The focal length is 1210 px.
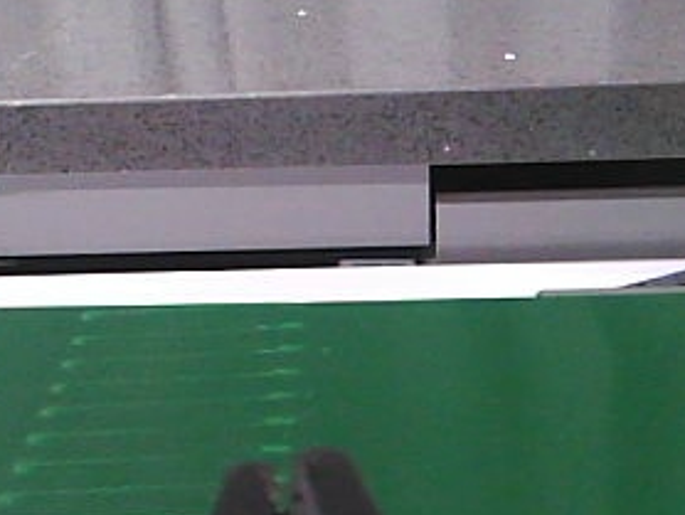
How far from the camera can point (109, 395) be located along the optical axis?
0.384 metres

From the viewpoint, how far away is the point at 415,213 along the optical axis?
24.34 inches

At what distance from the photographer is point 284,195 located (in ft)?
2.017

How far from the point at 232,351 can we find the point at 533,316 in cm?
10.4

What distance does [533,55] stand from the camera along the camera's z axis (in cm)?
62.4

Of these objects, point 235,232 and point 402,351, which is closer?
point 402,351

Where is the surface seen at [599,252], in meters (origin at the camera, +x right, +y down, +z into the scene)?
(0.131, -0.003, 0.629)

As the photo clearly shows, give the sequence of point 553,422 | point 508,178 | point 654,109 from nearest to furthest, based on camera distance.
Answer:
point 553,422 → point 654,109 → point 508,178

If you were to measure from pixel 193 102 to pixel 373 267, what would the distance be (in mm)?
130

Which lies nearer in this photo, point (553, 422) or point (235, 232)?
point (553, 422)

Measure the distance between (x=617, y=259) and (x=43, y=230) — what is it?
0.973 feet

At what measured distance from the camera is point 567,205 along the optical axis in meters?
0.618

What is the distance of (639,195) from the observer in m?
0.616

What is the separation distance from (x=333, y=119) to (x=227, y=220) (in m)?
0.082

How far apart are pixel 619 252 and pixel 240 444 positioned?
1.067 feet

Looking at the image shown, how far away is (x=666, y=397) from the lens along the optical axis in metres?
0.375

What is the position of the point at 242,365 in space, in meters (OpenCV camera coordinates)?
(-0.033, 0.036, 0.399)

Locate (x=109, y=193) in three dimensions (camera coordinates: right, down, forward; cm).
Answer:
(-12.0, -3.3, 61.6)

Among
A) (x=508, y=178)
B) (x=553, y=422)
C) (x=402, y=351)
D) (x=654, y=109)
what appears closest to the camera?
(x=553, y=422)

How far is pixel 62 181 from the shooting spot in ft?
2.013

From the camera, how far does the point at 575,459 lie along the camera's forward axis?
34.6 cm

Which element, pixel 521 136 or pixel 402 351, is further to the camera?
pixel 521 136

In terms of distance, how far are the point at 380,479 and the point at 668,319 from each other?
133 millimetres
